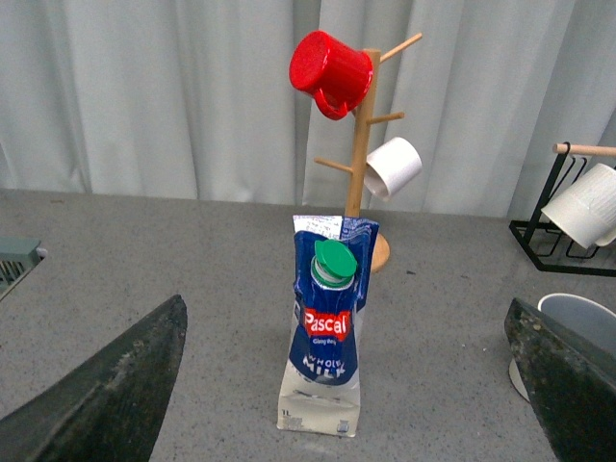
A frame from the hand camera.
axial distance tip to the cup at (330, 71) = 0.360 m
